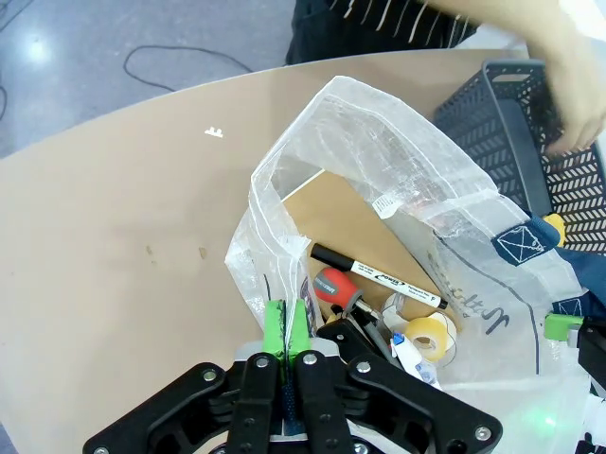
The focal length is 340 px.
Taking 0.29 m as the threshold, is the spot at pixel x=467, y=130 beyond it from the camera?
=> Yes
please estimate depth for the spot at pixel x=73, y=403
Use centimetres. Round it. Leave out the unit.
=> 31
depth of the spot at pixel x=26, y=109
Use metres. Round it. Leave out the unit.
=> 1.08
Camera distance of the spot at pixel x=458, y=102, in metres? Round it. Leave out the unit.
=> 0.38
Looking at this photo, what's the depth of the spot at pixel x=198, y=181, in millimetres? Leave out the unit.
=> 365
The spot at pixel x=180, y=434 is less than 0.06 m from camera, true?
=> No
